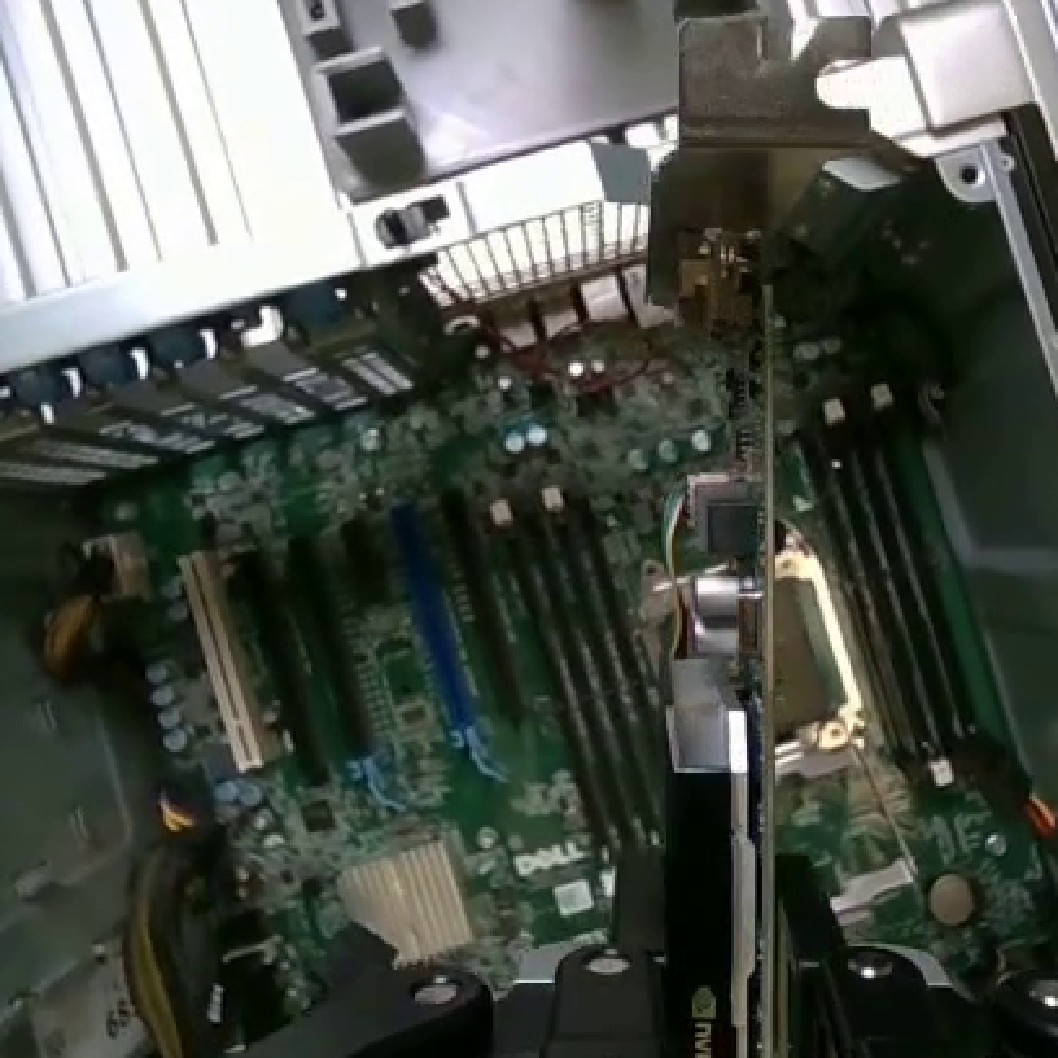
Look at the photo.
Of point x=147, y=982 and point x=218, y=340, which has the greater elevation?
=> It's point x=218, y=340.
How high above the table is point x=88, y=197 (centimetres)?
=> Its height is 0.0 centimeters.
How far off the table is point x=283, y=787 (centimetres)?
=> Its height is 2.7 centimeters.
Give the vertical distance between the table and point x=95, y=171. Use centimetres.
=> It's 0.0 centimeters up.
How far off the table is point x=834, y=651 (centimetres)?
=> It's 2.6 centimeters up.
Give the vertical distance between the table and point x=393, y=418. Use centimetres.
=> It's 2.4 centimeters up.
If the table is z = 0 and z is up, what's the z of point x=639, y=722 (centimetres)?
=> It's 2.8 centimeters up.
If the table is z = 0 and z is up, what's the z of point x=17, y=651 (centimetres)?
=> It's 9.1 centimeters up.
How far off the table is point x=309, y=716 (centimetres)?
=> Its height is 2.7 centimeters.
